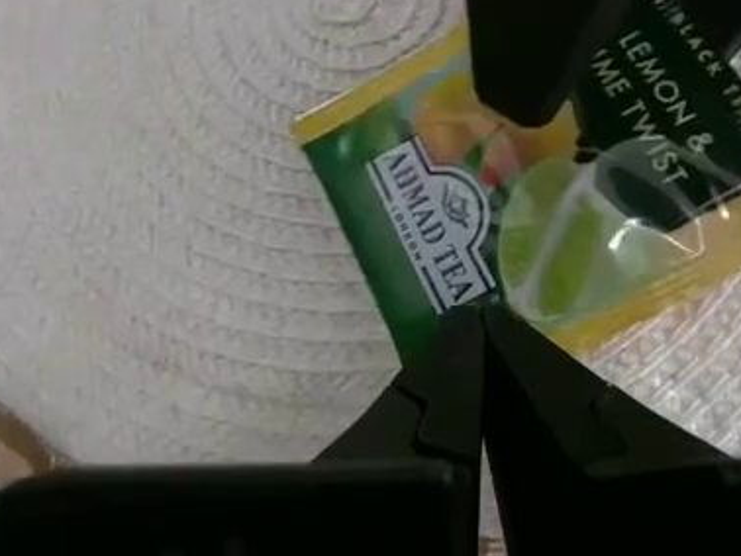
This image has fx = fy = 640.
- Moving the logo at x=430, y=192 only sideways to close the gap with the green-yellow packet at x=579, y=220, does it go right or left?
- right
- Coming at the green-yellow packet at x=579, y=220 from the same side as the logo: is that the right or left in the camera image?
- left
